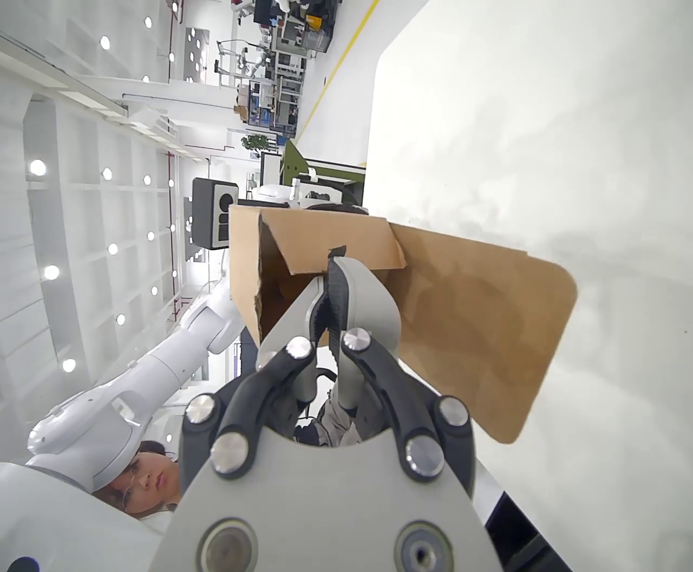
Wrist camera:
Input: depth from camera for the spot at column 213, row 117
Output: 4.129 metres.
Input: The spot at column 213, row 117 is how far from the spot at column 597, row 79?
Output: 5.140 metres.
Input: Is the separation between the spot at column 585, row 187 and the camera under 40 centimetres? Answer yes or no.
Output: Yes.
